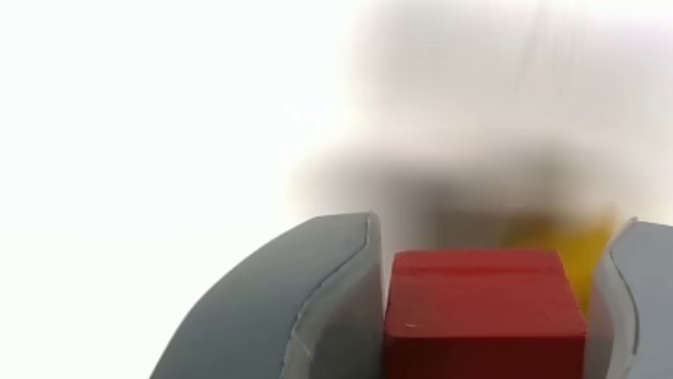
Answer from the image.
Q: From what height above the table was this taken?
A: 0.203 m
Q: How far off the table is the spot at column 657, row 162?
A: 0.000 m
